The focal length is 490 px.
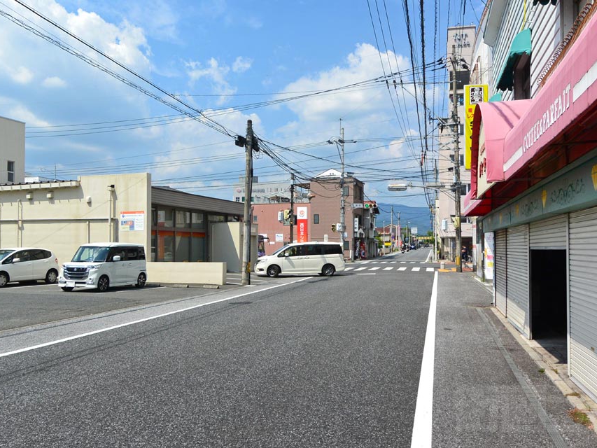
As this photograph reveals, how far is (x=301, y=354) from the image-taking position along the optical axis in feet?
24.9

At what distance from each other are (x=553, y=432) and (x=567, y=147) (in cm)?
325

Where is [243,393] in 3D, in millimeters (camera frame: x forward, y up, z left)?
(5537, -1907, 620)

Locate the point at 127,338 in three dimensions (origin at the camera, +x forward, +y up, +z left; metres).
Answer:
(8.96, -2.07, 3.11)

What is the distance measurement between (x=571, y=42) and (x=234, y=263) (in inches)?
1072

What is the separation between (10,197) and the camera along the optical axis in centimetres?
2738

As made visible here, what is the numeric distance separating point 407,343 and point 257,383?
3607 mm

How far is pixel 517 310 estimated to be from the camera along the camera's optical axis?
1032 centimetres

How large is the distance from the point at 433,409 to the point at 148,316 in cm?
841

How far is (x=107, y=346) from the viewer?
26.9 ft

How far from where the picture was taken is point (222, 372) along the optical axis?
6461 mm

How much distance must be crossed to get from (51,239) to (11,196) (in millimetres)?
3600

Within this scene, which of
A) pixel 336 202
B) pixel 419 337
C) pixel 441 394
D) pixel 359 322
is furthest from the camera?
pixel 336 202

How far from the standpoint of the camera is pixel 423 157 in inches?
1270

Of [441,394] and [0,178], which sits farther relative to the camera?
[0,178]

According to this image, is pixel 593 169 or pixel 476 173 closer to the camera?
pixel 593 169

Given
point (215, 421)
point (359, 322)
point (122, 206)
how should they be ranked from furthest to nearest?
point (122, 206)
point (359, 322)
point (215, 421)

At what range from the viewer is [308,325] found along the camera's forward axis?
1033 centimetres

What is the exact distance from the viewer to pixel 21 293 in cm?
1711

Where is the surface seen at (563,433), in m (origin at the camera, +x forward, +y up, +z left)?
(4.46, -1.92, -2.43)

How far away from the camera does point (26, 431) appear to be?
4384mm

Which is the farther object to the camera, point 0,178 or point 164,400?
point 0,178

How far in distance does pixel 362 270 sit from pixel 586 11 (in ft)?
93.1
